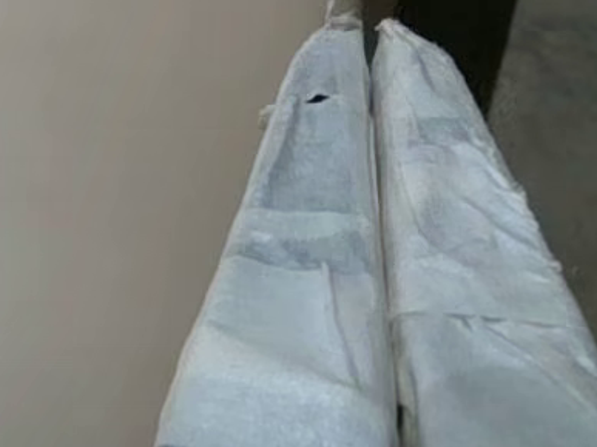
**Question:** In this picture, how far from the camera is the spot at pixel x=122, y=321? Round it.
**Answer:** 32 centimetres.

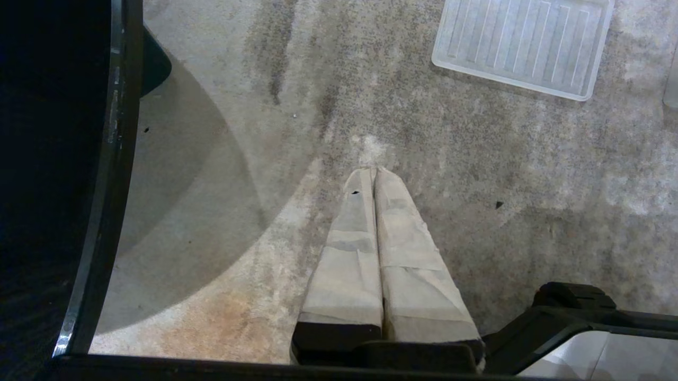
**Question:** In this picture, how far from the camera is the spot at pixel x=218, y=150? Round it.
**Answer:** 58 centimetres.

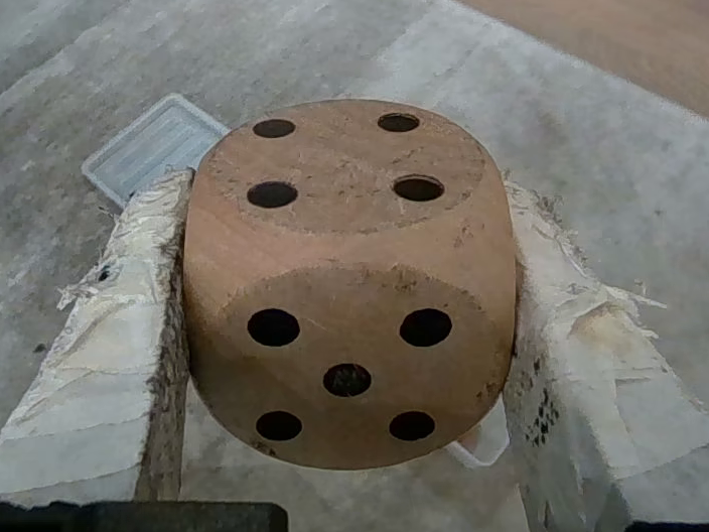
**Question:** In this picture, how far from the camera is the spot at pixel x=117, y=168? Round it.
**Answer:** 87 centimetres.

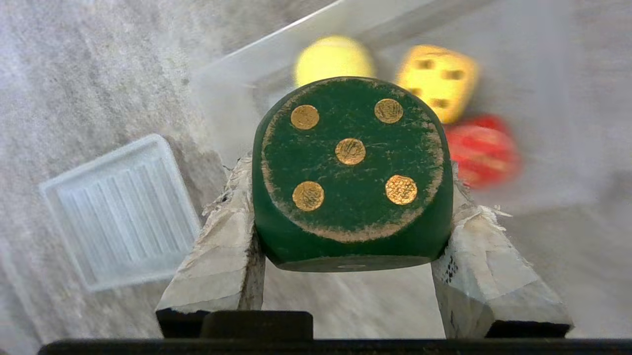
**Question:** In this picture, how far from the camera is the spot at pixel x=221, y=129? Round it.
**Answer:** 37 centimetres.

